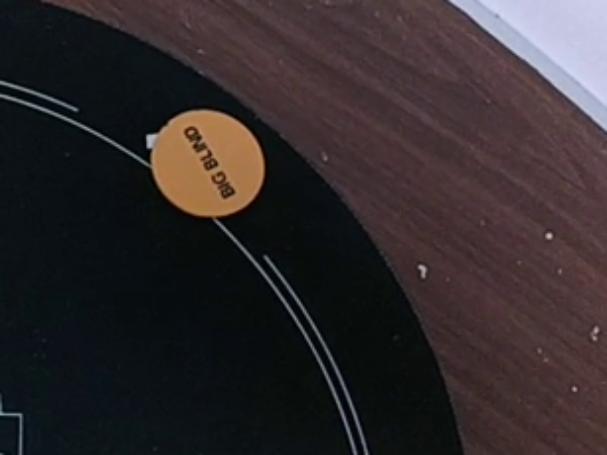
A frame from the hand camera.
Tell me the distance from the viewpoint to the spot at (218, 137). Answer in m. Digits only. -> 0.285
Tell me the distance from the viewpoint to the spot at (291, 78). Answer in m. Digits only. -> 0.316
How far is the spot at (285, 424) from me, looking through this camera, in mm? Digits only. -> 260
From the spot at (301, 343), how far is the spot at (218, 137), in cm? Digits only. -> 9.4
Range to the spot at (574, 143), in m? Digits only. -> 0.376
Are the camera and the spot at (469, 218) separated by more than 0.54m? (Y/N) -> N
